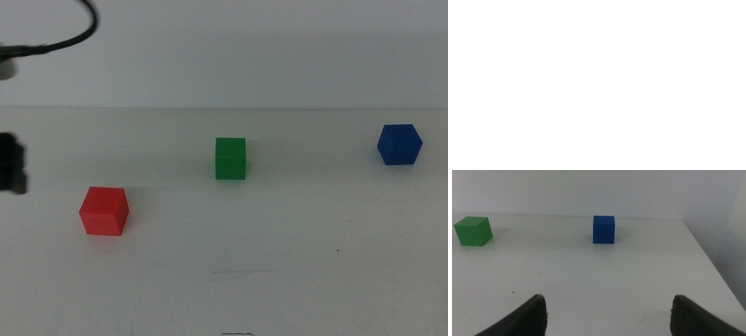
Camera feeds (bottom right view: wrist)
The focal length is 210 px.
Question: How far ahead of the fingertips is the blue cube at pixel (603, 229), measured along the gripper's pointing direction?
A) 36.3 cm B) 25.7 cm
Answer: A)

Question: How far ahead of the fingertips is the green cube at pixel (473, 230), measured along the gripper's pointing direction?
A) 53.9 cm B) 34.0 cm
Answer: B)

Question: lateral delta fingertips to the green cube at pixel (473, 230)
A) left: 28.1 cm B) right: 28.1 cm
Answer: A)

